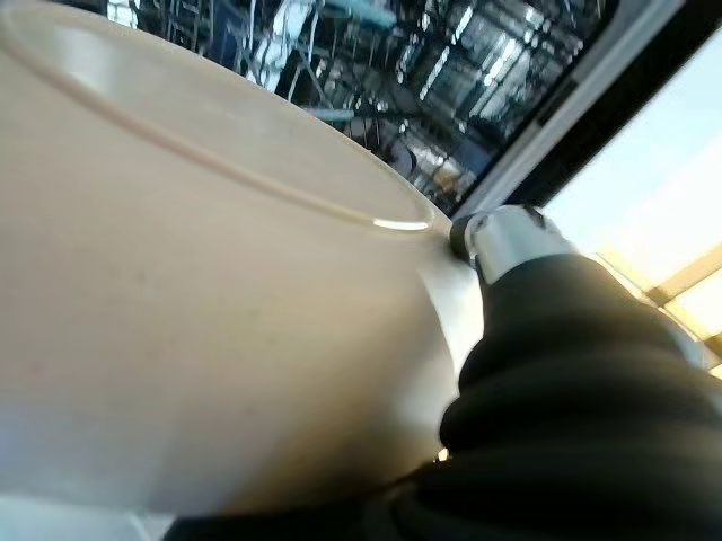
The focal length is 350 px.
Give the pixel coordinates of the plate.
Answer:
(203, 281)

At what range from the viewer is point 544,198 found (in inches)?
10.46

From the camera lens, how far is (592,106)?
239 mm

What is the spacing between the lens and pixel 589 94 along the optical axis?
24.0 centimetres

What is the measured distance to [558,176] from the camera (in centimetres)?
25.8

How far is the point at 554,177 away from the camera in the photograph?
0.260m

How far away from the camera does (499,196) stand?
0.294 m

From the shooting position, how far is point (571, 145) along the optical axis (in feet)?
0.821

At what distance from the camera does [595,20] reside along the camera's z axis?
23.6cm
